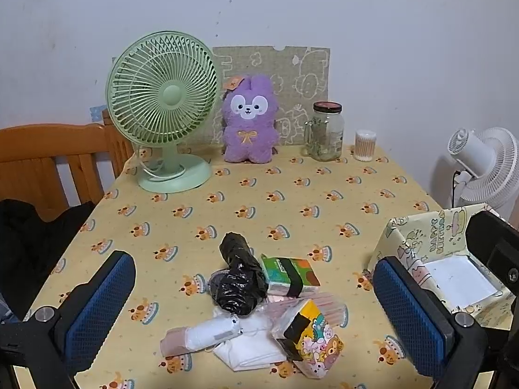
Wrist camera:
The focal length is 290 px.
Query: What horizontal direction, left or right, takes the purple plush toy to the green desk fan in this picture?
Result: left
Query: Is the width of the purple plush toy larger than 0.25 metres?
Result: no
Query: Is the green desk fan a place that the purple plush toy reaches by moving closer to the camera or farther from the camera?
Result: closer
